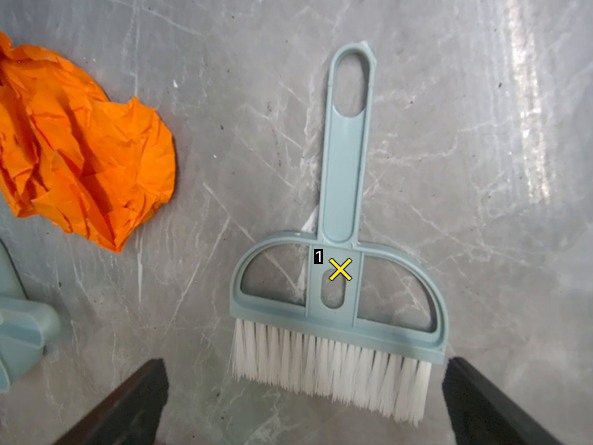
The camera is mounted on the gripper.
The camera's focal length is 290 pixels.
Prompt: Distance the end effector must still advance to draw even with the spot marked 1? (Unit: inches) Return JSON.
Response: {"estimate_in": 2.1}

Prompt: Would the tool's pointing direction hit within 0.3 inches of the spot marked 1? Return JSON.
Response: {"estimate": false}

